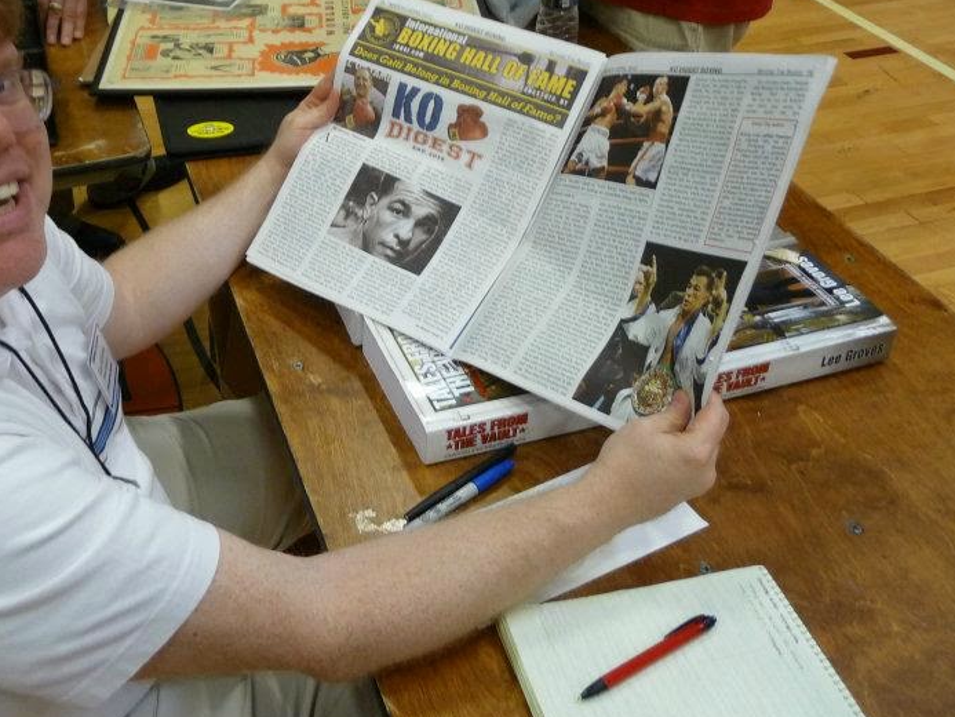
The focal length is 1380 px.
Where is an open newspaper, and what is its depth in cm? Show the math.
Position in the image: (545, 200)
Opposite edges: (284, 184), (772, 217)
Apparent size = sqrt((772 - 284)^2 + (217 - 184)^2) = 489 px
Physical size: about 40.4 cm
Depth = focal length * physical size / apparent size = 1380 * 40.4 / 489 = 114.0 cm
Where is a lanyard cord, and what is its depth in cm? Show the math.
Position in the image: (51, 395)
Opposite edges: (18, 287), (134, 487)
Apparent size = sqrt((134 - 18)^2 + (487 - 287)^2) = 231 px
Physical size: about 18.1 cm
Depth = focal length * physical size / apparent size = 1380 * 18.1 / 231 = 108.1 cm
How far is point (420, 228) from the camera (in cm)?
119.8
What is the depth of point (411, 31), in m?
1.291
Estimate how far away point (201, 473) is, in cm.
140.4
